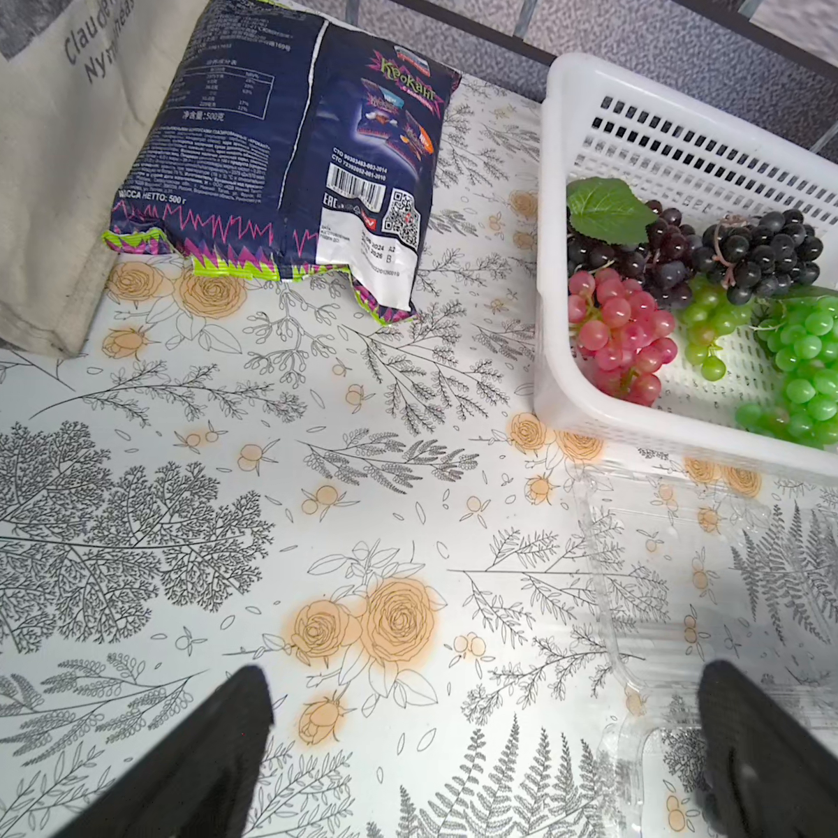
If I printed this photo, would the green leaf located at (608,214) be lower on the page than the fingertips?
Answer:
No.
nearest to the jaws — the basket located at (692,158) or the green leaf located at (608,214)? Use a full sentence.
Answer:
The fingertips lie closer to one of the basket located at (692,158) and the green leaf located at (608,214): the green leaf.
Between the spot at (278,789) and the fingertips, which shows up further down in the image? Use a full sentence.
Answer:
The spot at (278,789) is further down in the image.
